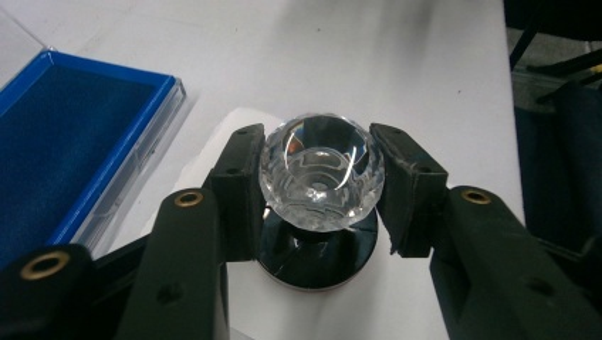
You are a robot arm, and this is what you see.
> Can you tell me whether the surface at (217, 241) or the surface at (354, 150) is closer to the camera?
surface at (217, 241)
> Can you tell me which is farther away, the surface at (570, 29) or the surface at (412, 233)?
surface at (570, 29)
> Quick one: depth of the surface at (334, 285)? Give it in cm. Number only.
11.8
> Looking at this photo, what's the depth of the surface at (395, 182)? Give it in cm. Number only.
9.1
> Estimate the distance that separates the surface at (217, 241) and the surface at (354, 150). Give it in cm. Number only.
5.2
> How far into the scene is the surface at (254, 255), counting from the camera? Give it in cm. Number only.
8.7
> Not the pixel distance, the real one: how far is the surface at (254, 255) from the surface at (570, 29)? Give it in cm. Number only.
155.2
